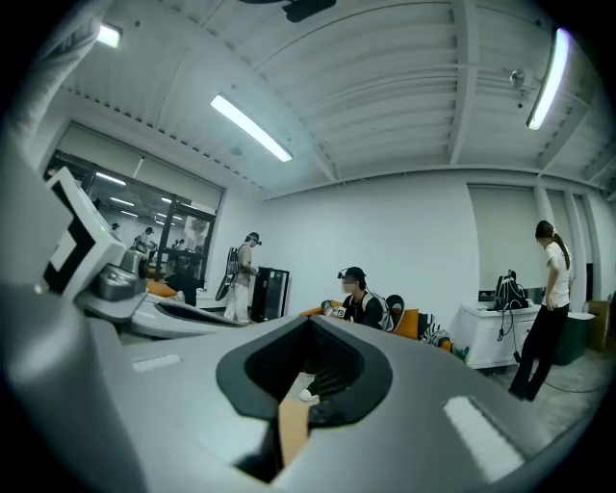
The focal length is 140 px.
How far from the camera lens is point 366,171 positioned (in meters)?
2.108

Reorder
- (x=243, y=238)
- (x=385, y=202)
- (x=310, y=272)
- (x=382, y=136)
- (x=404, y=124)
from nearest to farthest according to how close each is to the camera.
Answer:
1. (x=404, y=124)
2. (x=382, y=136)
3. (x=385, y=202)
4. (x=310, y=272)
5. (x=243, y=238)

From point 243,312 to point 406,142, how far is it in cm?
350.3

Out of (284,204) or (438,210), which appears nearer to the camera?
(438,210)

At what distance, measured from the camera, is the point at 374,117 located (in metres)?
1.298

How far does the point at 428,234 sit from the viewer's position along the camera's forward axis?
163.7cm

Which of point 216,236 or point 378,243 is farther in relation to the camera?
point 216,236

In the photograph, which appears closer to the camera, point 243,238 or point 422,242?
point 422,242

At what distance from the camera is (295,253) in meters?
2.735

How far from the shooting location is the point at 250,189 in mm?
3105

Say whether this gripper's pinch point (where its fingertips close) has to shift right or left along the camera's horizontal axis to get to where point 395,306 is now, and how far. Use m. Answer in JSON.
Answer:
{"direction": "right", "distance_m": 1.036}

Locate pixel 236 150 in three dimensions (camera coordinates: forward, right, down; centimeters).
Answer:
(170.0, -104.4, -131.6)

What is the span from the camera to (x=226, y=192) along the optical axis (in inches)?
105.74

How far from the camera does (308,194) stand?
2873mm

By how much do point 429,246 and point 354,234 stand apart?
3.567ft

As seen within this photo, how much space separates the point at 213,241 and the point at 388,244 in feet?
10.152

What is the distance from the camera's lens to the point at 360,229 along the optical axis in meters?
2.175

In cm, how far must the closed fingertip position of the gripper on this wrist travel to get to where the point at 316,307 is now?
240.2

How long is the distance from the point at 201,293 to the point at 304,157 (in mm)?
3040

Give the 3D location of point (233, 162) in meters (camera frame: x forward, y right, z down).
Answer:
(2.372, -1.480, -1.574)

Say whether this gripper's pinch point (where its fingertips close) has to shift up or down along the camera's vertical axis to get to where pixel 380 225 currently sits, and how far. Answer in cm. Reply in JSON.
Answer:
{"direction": "up", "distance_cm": 32.8}

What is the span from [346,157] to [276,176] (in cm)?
145.8

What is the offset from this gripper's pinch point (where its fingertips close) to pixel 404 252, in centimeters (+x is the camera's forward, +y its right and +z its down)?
(166.4, 128.3, 6.1)

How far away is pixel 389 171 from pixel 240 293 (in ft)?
9.861

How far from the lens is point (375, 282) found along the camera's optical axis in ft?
6.233

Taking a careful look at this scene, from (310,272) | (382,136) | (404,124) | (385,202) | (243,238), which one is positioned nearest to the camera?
(404,124)

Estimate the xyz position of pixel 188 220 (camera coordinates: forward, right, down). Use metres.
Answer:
(2.243, -2.310, -0.441)
